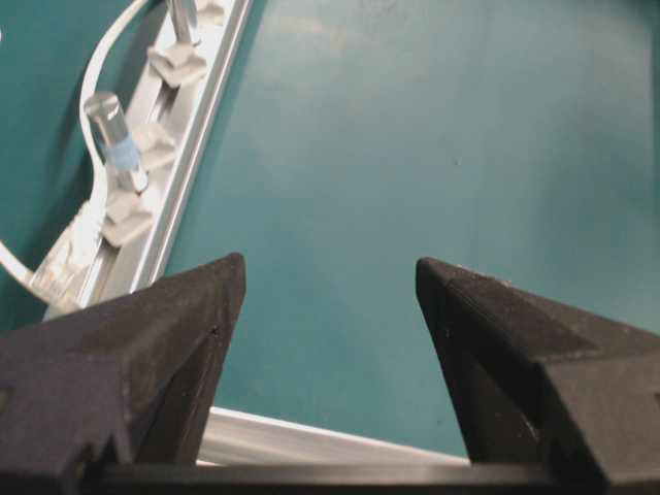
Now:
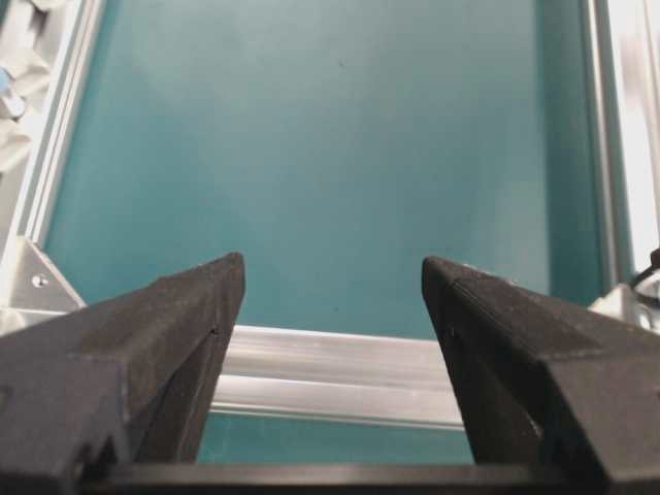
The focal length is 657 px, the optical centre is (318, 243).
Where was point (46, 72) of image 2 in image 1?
[172, 149]
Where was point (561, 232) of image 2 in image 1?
out of view
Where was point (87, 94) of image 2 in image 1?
[201, 168]
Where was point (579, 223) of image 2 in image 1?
out of view
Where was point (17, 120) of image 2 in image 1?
[140, 194]
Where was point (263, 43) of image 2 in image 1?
[377, 134]
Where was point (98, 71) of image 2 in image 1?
[214, 147]
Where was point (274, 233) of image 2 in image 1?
[377, 329]
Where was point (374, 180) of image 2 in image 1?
hidden
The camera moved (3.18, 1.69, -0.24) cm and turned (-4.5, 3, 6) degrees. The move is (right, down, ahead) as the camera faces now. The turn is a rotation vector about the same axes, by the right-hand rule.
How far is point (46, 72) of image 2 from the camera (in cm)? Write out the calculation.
Same point in image 1: (172, 149)
Lens distortion: small
With the camera's turn undone = (172, 149) rotated by (4.5, -3, -6) degrees = (121, 112)
Shift in x = 121 − 46 = 75 px
Pixels from centre = 121 − 318 = -197 px
Depth = (focal length × move right − pixels from centre × move ahead) ÷ shift = (657 × 3.18 − (-197) × (-0.24)) ÷ 75 = (2089.26 − 47.28) ÷ 75 = 2041.98 ÷ 75 = 27.2 cm
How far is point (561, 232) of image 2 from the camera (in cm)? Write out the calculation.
Same point in image 1: out of view, so can't triangulate
Depth ≈ 29.0 cm
